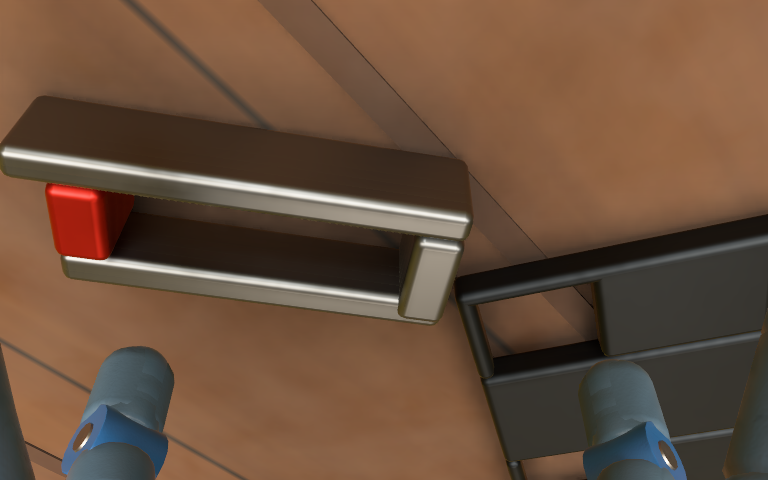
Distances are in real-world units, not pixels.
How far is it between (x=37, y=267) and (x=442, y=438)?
16.8 centimetres

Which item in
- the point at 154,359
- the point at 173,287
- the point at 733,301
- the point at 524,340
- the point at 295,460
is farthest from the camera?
the point at 295,460

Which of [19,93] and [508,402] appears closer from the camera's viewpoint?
[19,93]

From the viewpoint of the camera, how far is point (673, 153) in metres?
0.202

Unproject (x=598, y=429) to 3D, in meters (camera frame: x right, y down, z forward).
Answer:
(0.049, 0.043, 0.162)

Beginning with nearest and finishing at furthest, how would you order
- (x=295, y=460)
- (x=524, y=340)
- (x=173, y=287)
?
(x=173, y=287) < (x=524, y=340) < (x=295, y=460)

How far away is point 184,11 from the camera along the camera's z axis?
0.578ft

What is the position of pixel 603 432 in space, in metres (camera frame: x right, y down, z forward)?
(0.050, 0.044, 0.160)

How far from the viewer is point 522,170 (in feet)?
0.676

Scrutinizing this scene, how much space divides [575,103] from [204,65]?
99 millimetres

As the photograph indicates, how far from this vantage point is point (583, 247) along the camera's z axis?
22.5 cm

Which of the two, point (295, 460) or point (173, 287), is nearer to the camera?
point (173, 287)

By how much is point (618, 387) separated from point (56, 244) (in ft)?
0.488

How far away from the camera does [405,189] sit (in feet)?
0.606

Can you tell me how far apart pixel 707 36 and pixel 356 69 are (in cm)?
8.9

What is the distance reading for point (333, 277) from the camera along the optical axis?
0.676ft

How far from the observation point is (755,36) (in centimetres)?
17.9

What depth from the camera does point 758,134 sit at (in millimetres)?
197

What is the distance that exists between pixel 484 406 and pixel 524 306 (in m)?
0.057

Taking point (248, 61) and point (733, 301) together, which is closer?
point (248, 61)

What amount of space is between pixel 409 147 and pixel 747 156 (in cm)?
9.7

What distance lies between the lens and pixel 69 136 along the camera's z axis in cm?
17.8

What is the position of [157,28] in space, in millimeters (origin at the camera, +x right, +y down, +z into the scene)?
(-57, -54, 179)
